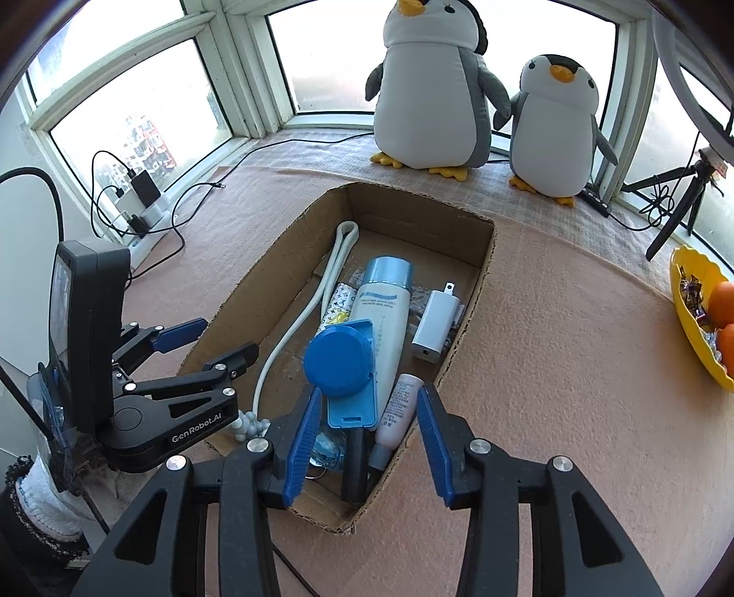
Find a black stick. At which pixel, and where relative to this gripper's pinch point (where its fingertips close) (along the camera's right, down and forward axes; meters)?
(355, 459), offset (-0.010, 0.055, 0.041)

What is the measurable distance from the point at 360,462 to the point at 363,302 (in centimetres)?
12.1

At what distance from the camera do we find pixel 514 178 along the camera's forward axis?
1.095ft

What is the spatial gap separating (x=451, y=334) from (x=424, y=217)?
0.391 feet

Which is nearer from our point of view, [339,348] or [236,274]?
[339,348]

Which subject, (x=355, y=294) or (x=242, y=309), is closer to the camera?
(x=242, y=309)

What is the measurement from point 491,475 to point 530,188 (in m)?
0.40

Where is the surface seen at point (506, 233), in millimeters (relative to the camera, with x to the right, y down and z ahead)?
(159, -99, 290)

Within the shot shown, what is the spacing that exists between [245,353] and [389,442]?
0.391 ft

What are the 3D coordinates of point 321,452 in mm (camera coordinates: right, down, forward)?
(-32, 90, 176)

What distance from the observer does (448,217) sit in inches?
9.46

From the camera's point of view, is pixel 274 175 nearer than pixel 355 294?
No

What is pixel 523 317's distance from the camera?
0.24 meters

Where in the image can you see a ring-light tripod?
(679, 206)

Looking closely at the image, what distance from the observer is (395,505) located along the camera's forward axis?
0.18 m

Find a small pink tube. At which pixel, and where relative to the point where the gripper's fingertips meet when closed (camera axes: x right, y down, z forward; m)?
[399,409], offset (0.020, 0.025, 0.059)

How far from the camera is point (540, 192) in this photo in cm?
31.9

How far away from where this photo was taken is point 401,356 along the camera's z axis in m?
0.23

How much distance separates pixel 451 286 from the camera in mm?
226

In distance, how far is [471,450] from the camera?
0.07m
